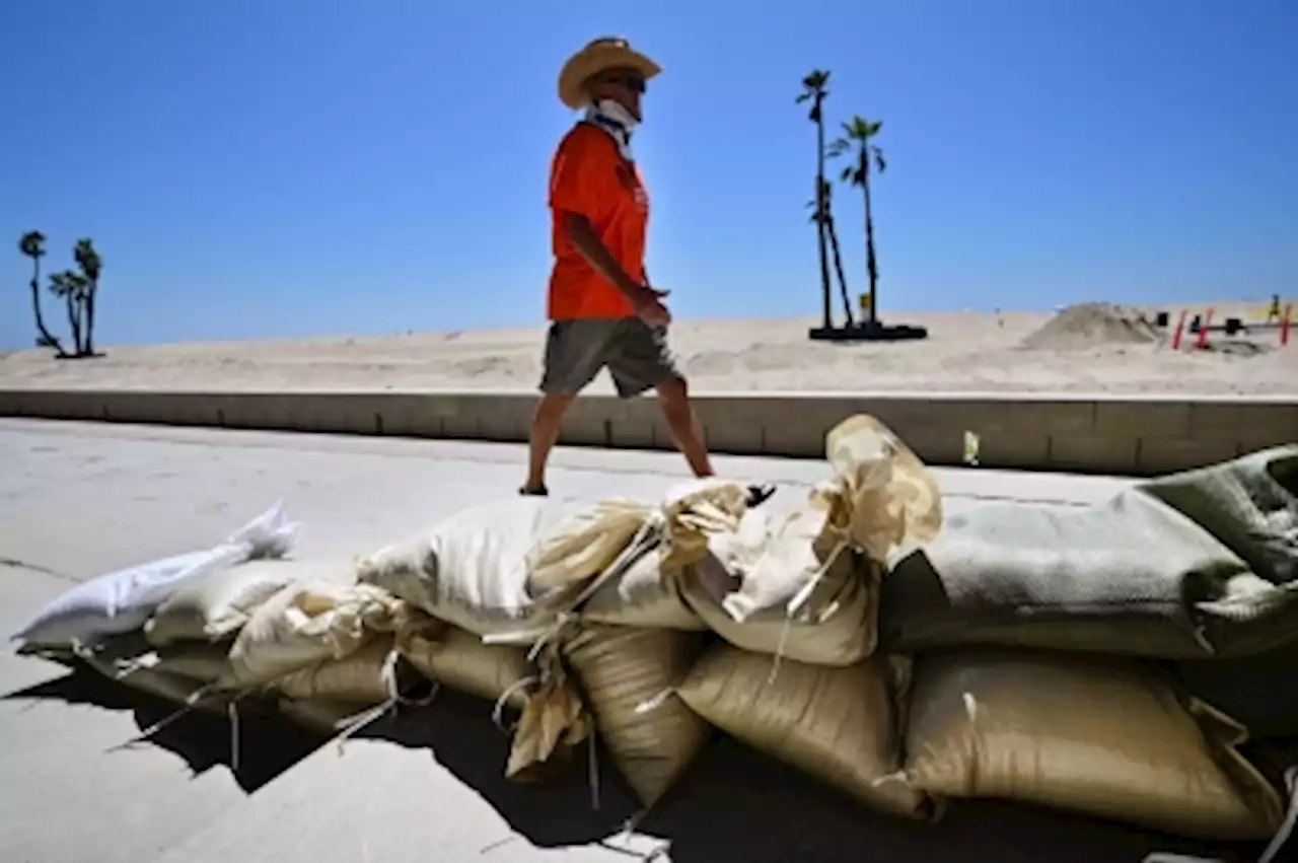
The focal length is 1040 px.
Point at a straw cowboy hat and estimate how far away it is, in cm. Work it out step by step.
Position in the image: (598, 64)
Opposite edges: (560, 84), (638, 51)
Apparent size = √((638 - 560)² + (84 - 51)²) = 85 px
Real size ≈ 32.2 cm
Distance = focal length × real size / apparent size = 1040 × 32.2 / 85 = 394.0 cm
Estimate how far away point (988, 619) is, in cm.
210.0
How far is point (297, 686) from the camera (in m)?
2.726
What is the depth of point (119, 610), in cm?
306.4
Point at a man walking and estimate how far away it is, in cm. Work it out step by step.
Position in the image: (605, 260)
Opposite edges: (543, 493), (597, 42)
Apparent size = √((597 - 543)² + (493 - 42)²) = 454 px
Real size ≈ 176.3 cm
Distance = focal length × real size / apparent size = 1040 × 176.3 / 454 = 403.9 cm
